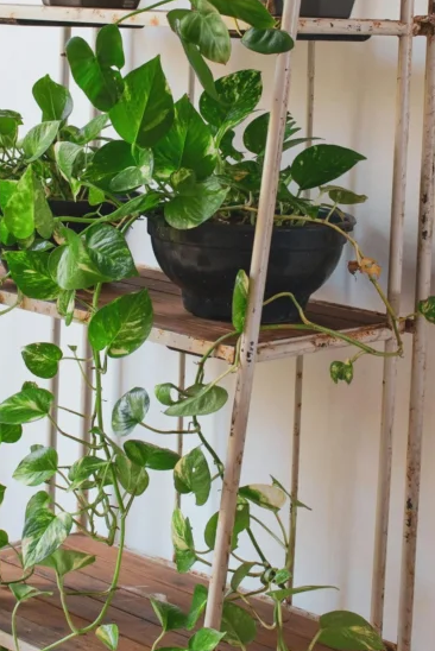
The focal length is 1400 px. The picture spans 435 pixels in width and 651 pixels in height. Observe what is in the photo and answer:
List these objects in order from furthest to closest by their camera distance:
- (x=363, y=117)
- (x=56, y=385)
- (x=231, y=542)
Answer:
1. (x=56, y=385)
2. (x=363, y=117)
3. (x=231, y=542)

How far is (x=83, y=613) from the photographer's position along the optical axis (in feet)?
5.60

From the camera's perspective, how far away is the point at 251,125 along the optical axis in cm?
154

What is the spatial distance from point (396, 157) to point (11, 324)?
0.85m

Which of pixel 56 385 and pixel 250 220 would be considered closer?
pixel 250 220

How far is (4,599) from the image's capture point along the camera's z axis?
69.6 inches

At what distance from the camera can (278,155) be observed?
1.34 meters

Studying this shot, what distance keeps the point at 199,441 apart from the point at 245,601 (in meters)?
0.29

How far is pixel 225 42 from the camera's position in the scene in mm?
1289

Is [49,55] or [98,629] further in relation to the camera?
[49,55]

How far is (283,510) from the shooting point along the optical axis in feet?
6.10

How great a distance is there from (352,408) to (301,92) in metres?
0.41

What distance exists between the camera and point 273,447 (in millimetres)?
1875

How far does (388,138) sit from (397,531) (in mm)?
477

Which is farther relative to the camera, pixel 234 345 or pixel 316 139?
pixel 316 139

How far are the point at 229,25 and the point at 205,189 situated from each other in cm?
35

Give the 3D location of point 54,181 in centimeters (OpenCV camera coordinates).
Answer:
(-19, -17, 164)

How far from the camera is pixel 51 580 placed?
1.81 m

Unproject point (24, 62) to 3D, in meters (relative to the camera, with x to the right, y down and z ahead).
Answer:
(-0.30, -0.40, 2.11)

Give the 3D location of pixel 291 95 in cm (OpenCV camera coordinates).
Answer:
(10, -30, 179)

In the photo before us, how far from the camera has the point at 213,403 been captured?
1.38m

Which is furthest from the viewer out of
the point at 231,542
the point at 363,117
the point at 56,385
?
the point at 56,385

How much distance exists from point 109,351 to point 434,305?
380 mm
